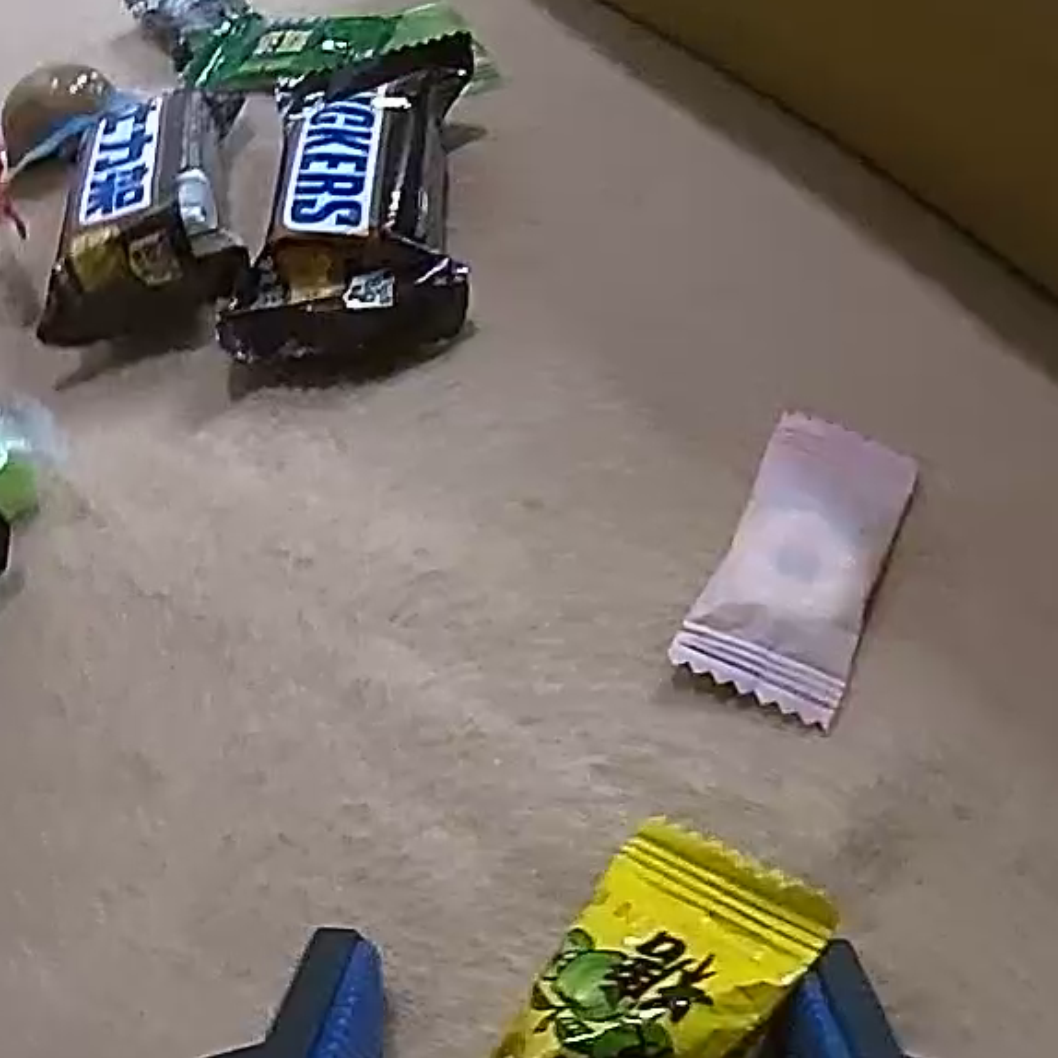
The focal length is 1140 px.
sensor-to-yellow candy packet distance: 4.3 inches
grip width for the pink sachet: 0.8 inches
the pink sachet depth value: 5.9 inches
